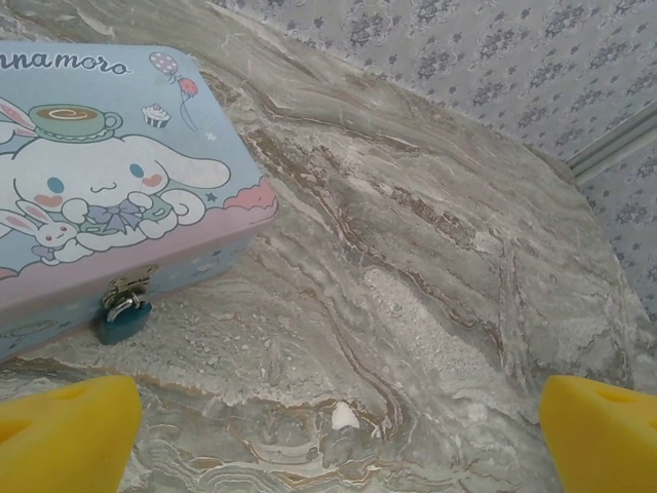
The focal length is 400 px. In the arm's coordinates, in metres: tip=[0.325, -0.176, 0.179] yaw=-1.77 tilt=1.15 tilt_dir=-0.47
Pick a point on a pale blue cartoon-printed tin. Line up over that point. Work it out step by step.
Pale blue cartoon-printed tin: at (124, 185)
Going straight down, the gripper lands at: (173, 472)
Error right in the image ≈ -0.065 m
Error up in the image ≈ 0.106 m
Image right, in the arm's axes = (cos(yaw), sin(yaw)) = (cos(-1.77), sin(-1.77)) = (-0.198, -0.980)
Image up, in the arm's axes = (-sin(yaw), cos(yaw)) = (0.980, -0.198)
Move = error right · image right + error up · image up = -0.065 · (-0.198, -0.980) + 0.106 · (0.980, -0.198) = (0.117, 0.043) m
Target = tip + move = (0.325, -0.176) + (0.117, 0.043) = (0.442, -0.133) m
Length of the move = √(0.117² + 0.043²) = 0.125 m
Lined up before moving (within 0.02 m)? 0.125 ≥ 0.02, so no
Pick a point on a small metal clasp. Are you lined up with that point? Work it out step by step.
Small metal clasp: at (128, 291)
Going straight down, the gripper lands at: (173, 472)
Error right in the image ≈ -0.049 m
Error up in the image ≈ 0.069 m
Image right, in the arm's axes = (cos(yaw), sin(yaw)) = (cos(-1.77), sin(-1.77)) = (-0.198, -0.980)
Image up, in the arm's axes = (-sin(yaw), cos(yaw)) = (0.980, -0.198)
Move = error right · image right + error up · image up = -0.049 · (-0.198, -0.980) + 0.069 · (0.980, -0.198) = (0.077, 0.034) m
Target = tip + move = (0.325, -0.176) + (0.077, 0.034) = (0.402, -0.142) m
Length of the move = √(0.077² + 0.034²) = 0.084 m
Lined up (within 0.02 m)? 0.084 ≥ 0.02, so no
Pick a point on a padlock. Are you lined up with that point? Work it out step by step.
Padlock: at (124, 321)
Going straight down, the gripper lands at: (173, 472)
Error right in the image ≈ -0.045 m
Error up in the image ≈ 0.062 m
Image right, in the arm's axes = (cos(yaw), sin(yaw)) = (cos(-1.77), sin(-1.77)) = (-0.198, -0.980)
Image up, in the arm's axes = (-sin(yaw), cos(yaw)) = (0.980, -0.198)
Move = error right · image right + error up · image up = -0.045 · (-0.198, -0.980) + 0.062 · (0.980, -0.198) = (0.070, 0.032) m
Target = tip + move = (0.325, -0.176) + (0.070, 0.032) = (0.395, -0.144) m
Length of the move = √(0.070² + 0.032²) = 0.077 m
Lined up (within 0.02 m)? 0.077 ≥ 0.02, so no
